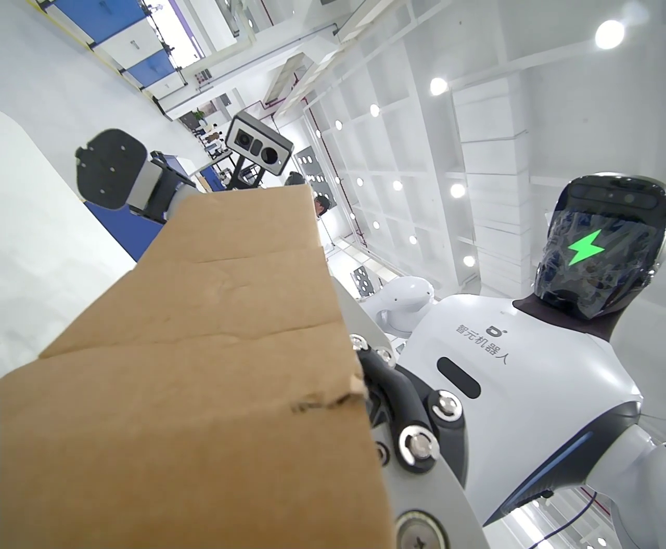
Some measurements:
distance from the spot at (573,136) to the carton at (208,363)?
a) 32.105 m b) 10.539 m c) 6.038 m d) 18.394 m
c
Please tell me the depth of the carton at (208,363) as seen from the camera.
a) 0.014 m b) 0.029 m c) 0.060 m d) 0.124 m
c
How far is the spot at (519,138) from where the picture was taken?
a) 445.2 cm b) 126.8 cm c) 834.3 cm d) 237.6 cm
a
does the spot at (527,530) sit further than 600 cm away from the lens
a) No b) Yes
a
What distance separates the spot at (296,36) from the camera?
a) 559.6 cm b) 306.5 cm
a
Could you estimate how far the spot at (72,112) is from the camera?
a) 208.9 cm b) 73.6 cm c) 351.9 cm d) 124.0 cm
a
